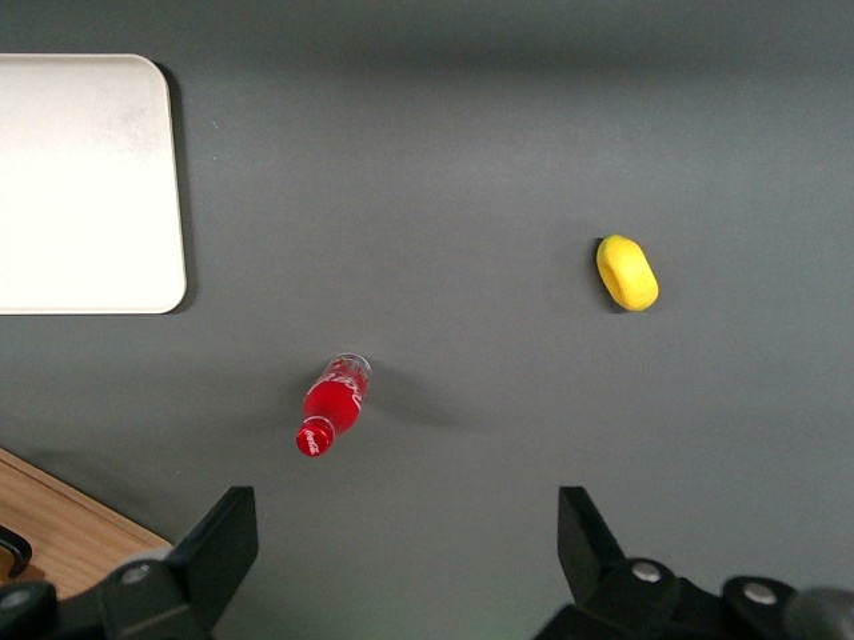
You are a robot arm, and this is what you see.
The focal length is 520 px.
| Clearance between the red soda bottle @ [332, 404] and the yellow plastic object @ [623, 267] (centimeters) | 27.1 |
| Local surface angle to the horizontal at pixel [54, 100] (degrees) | 1 |
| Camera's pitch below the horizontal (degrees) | 79 |
